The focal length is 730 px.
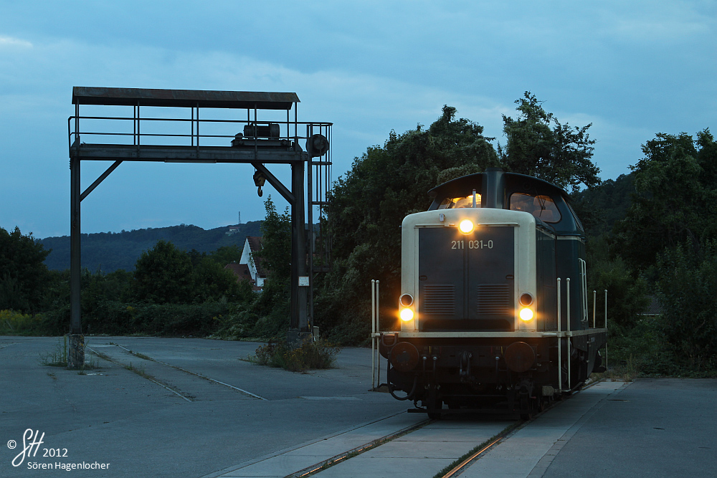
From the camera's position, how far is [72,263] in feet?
65.0

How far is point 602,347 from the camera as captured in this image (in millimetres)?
15109

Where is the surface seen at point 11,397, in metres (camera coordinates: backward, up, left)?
(-13.63, -2.97, 6.50)

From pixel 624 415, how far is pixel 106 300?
47215mm

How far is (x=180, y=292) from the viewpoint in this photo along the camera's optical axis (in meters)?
55.9

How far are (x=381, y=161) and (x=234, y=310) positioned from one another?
16173 millimetres

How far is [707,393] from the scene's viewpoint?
1480 cm

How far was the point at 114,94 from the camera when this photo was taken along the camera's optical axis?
65.9 feet

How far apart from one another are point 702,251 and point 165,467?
23.0 metres

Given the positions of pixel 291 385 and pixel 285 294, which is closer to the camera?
pixel 291 385

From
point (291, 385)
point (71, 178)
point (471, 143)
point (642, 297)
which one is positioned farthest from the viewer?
point (471, 143)

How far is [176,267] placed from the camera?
56.3 metres

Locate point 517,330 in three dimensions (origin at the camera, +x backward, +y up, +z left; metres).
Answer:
(-9.92, -1.24, -2.17)

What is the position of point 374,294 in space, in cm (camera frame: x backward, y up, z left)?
(-1105, -85, -25)

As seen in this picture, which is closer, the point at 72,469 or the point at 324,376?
the point at 72,469

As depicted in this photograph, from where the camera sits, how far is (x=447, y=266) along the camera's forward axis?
10.4 m

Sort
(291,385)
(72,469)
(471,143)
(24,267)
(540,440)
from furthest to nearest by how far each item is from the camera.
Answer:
(24,267)
(471,143)
(291,385)
(540,440)
(72,469)

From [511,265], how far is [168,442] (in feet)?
16.7

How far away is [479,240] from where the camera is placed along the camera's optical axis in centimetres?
1035

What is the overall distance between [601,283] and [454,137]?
1037 centimetres

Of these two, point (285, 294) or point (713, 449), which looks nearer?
point (713, 449)

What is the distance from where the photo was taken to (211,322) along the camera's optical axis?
46.4 m

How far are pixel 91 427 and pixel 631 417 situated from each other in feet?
25.7
